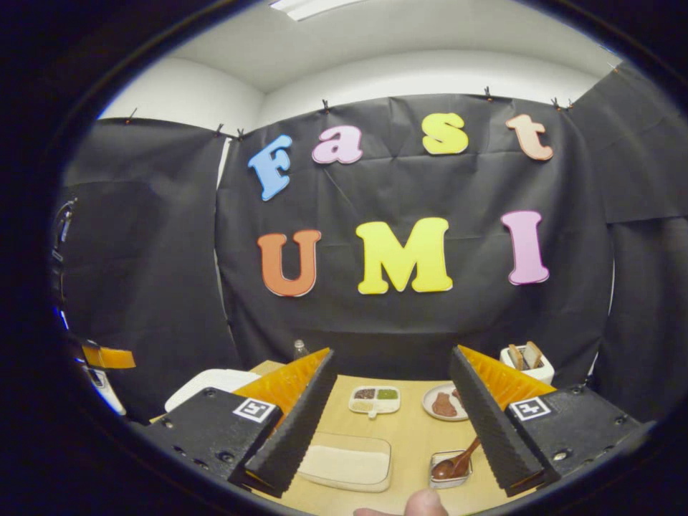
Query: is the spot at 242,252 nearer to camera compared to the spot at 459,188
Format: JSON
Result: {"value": false}
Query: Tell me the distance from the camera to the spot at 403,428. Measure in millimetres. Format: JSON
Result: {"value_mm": 442}
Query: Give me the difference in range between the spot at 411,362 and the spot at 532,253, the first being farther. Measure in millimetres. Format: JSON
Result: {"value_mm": 144}
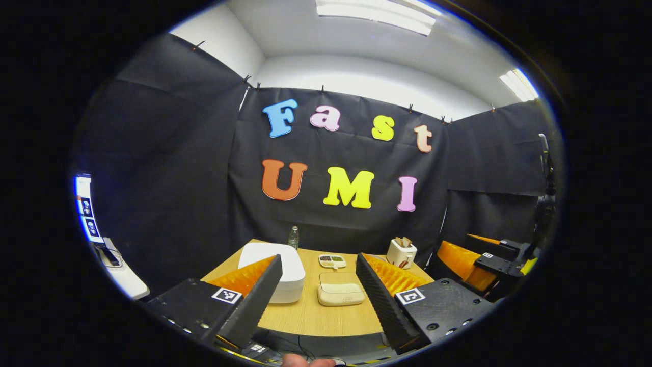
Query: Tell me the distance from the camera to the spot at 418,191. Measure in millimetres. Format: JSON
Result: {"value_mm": 1042}
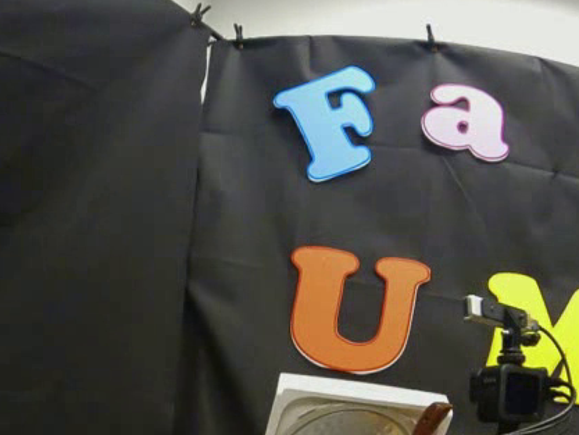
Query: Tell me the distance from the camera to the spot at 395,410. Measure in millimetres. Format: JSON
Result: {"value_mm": 454}
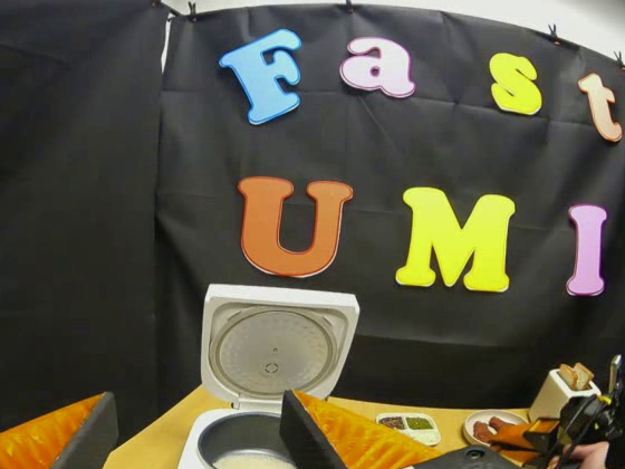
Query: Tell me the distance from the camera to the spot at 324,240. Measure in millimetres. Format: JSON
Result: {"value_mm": 947}
